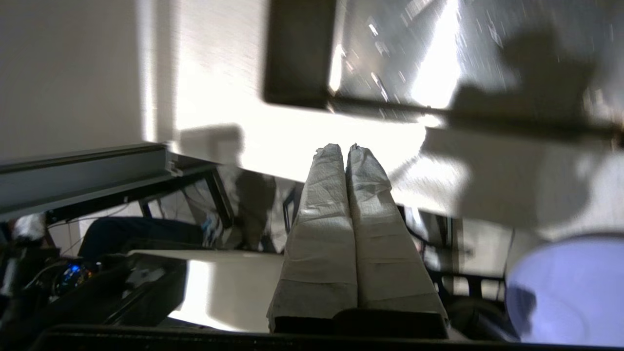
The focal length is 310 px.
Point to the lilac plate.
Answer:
(566, 293)

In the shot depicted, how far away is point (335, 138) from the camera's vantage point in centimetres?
40.1

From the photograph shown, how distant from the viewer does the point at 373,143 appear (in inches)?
15.08

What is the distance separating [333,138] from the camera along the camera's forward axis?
15.83 inches
